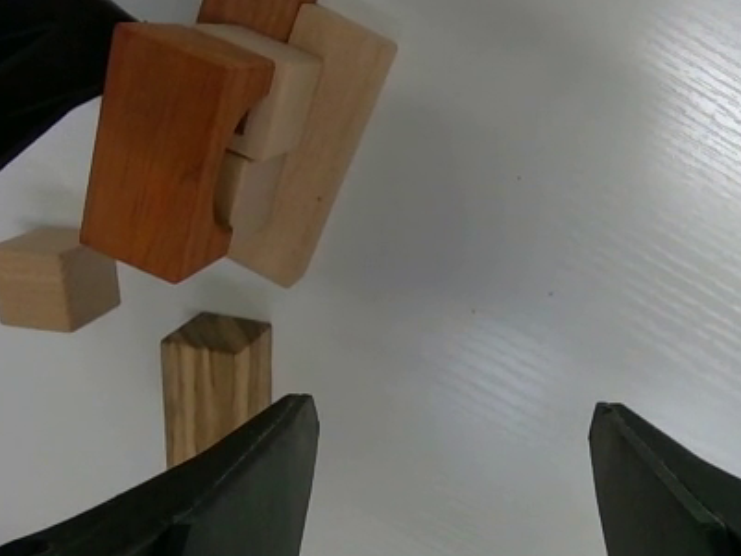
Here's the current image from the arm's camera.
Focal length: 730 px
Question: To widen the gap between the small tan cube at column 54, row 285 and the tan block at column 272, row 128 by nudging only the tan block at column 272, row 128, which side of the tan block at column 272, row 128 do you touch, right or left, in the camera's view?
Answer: Left.

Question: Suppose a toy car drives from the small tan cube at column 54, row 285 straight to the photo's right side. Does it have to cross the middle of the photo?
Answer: Yes.

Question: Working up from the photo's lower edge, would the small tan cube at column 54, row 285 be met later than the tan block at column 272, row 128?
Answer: No.

